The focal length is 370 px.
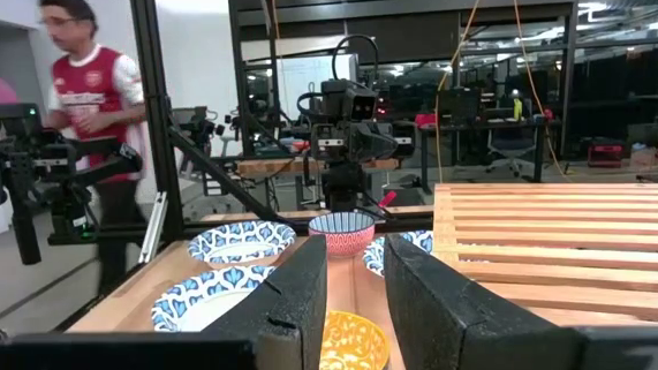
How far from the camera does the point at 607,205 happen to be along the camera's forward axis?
297 millimetres

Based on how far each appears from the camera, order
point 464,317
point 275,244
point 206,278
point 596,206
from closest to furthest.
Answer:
point 464,317 < point 596,206 < point 206,278 < point 275,244

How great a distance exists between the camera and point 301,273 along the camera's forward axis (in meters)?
0.079

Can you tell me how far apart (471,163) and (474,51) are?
1.351 metres

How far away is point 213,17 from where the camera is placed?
3.662 meters

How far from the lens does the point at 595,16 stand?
14.277ft

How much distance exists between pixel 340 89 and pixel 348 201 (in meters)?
0.237

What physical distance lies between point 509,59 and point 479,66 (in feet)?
1.171

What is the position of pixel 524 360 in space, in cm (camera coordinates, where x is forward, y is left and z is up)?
(4.6, -2.5, -2.2)

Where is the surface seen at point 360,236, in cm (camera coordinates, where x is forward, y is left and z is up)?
(66.6, -5.5, -9.2)

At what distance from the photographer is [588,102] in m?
4.440

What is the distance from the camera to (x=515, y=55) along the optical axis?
4.507m

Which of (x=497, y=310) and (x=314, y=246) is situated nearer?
(x=497, y=310)

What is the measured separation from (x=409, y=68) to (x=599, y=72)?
7.263 ft

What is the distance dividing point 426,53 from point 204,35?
8.447ft

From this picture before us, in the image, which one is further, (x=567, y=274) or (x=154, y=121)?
(x=154, y=121)

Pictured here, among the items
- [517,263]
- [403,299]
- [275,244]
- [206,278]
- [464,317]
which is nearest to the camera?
[464,317]

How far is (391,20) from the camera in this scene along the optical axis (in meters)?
4.572

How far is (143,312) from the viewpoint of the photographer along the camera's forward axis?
20.50 inches

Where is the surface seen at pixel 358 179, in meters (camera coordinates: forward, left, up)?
(0.740, -0.059, 0.011)

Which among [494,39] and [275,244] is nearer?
[275,244]

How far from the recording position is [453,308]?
0.066m

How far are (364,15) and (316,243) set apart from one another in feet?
16.259
